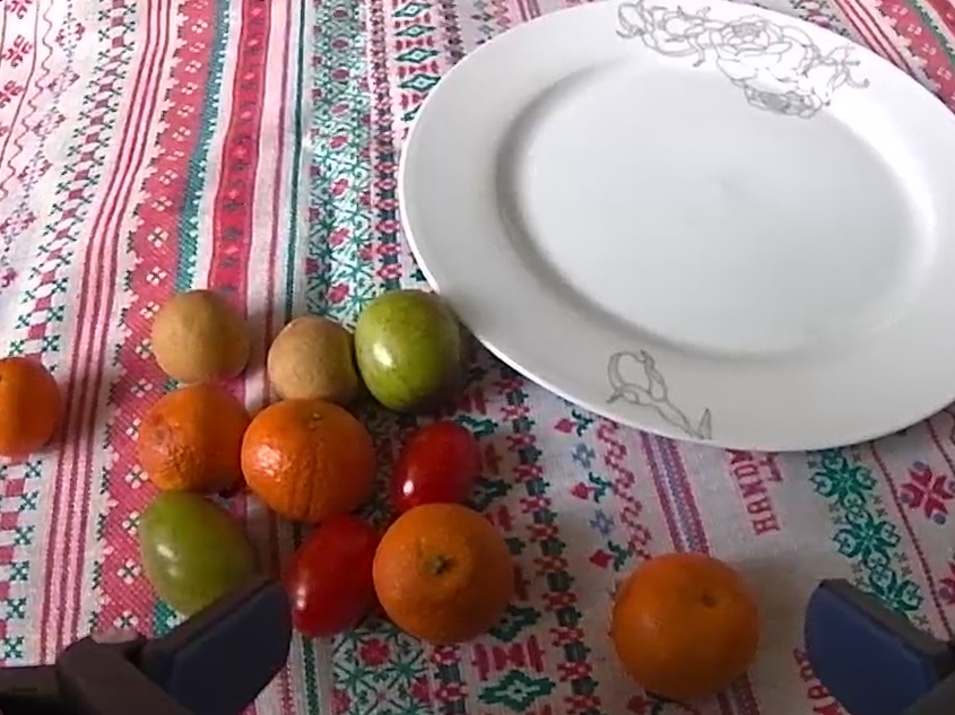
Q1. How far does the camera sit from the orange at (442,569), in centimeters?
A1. 17.9

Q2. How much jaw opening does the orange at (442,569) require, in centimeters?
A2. 3.2

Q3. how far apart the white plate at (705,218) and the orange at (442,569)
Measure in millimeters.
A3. 147

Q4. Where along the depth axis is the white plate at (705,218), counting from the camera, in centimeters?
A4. 26.4

